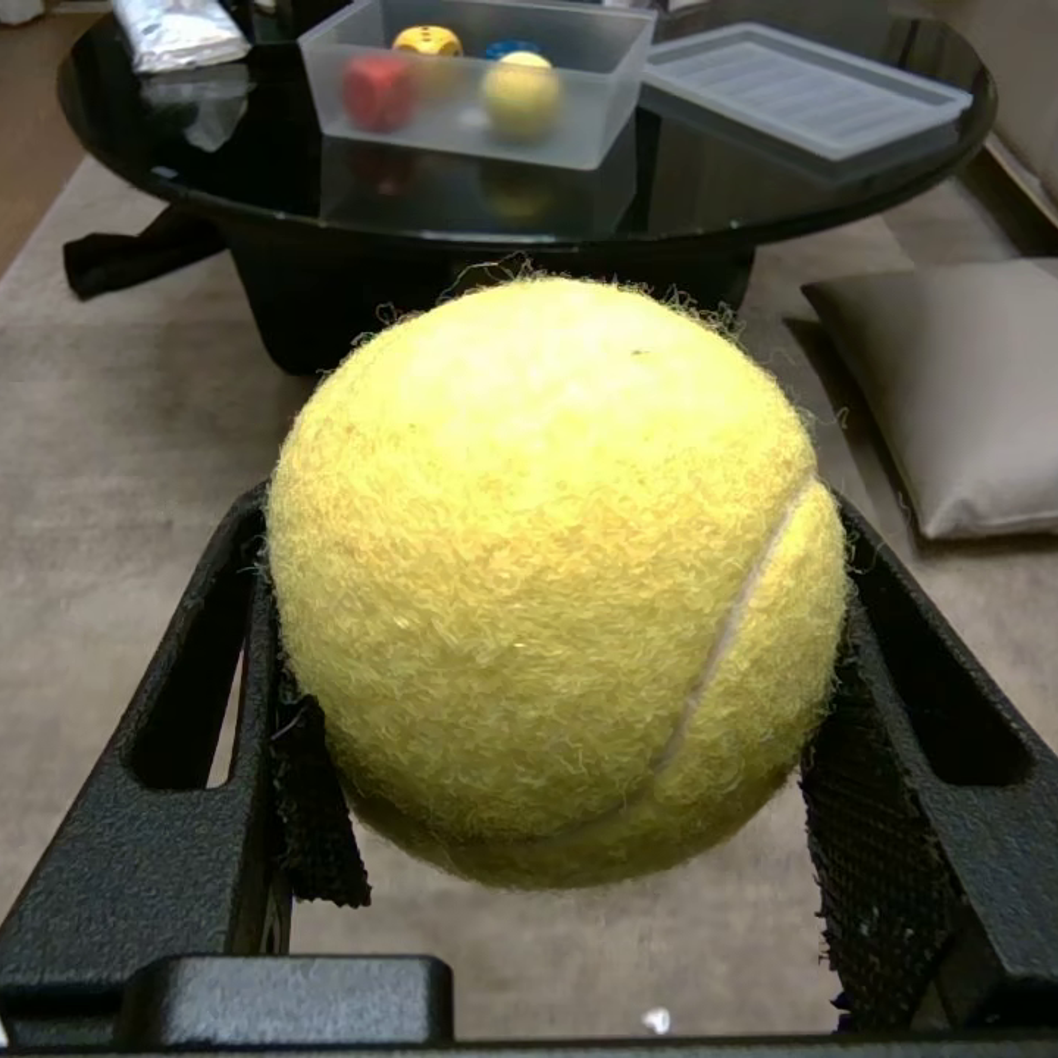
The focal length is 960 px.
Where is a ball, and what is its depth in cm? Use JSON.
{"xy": [523, 83], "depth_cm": 70.6}
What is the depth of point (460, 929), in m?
0.724
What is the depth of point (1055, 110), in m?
1.273
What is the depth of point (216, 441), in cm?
116.8
